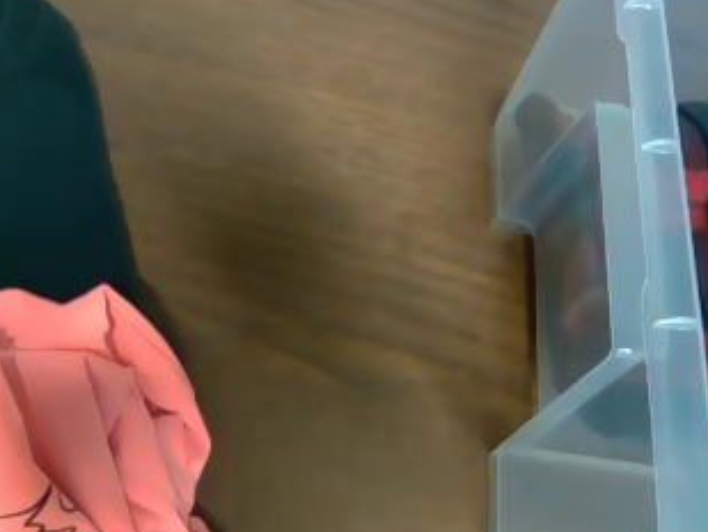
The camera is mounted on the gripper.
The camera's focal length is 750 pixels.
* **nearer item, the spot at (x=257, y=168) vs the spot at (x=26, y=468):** spot at (x=26, y=468)
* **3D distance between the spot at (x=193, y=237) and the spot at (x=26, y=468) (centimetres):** 13.6
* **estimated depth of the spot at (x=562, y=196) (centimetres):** 31.8
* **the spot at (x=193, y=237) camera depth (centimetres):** 31.0
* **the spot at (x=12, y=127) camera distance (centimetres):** 28.3
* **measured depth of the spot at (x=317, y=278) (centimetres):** 31.6
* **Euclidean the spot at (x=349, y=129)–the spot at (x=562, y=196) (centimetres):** 9.9
